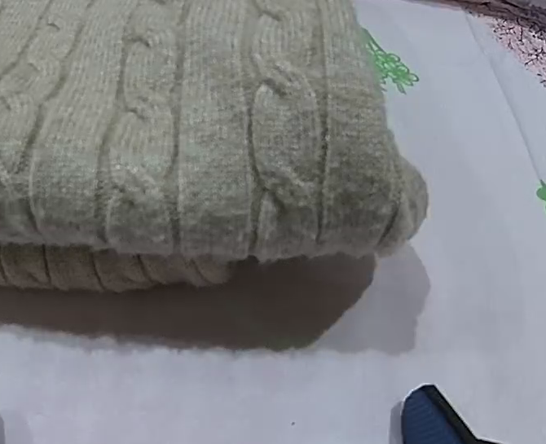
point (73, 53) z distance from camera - 11.5 centimetres
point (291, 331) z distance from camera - 14.6 centimetres
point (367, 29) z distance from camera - 24.9 centimetres
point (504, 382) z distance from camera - 14.5 centimetres
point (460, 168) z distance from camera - 19.8 centimetres
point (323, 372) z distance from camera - 14.0 centimetres
